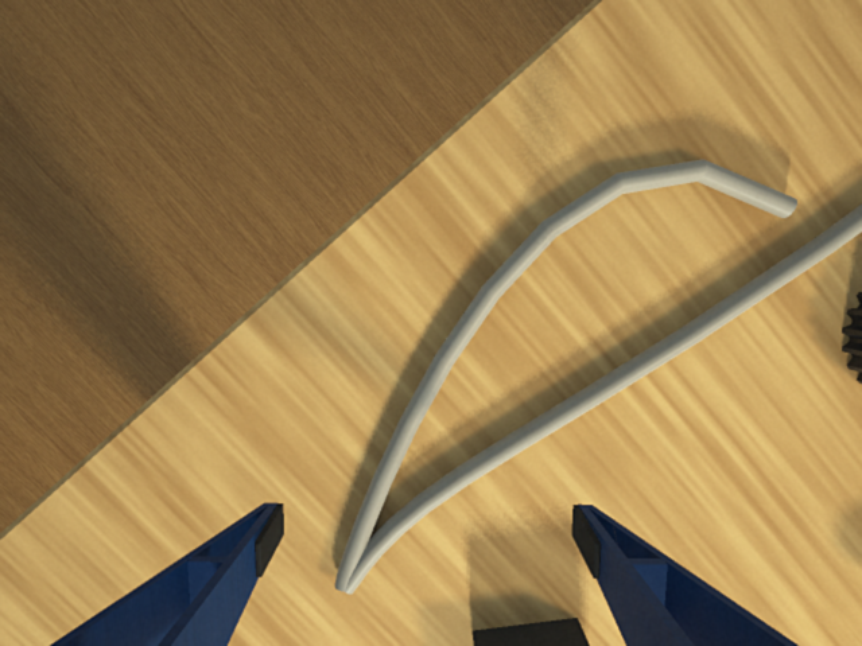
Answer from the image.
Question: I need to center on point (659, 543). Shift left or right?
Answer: Right.

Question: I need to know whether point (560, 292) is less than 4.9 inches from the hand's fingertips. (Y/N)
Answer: Y.

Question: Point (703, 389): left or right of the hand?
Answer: Right.

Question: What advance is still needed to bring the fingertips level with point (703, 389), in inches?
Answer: 1.5 inches.

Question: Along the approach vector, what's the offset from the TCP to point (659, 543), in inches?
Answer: 1.5 inches.

